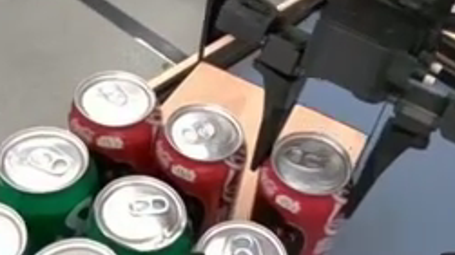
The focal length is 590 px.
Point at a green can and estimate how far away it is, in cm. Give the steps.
Position in the image: (140, 225)
Opposite edges: (111, 246), (177, 194)
Size in the image = sqrt((177 - 111)^2 + (246 - 194)^2) = 84 px
Actual size: about 5.2 cm
Depth = focal length * actual size / size in the image = 590 * 5.2 / 84 = 36.5 cm
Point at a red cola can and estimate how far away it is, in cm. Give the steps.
Position in the image: (305, 172)
Opposite edges: (255, 197), (340, 216)
Size in the image = sqrt((340 - 255)^2 + (216 - 197)^2) = 87 px
Actual size: about 5.8 cm
Depth = focal length * actual size / size in the image = 590 * 5.8 / 87 = 39.3 cm
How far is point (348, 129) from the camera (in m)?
0.619
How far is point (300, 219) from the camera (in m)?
0.387
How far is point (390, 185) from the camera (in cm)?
63.1
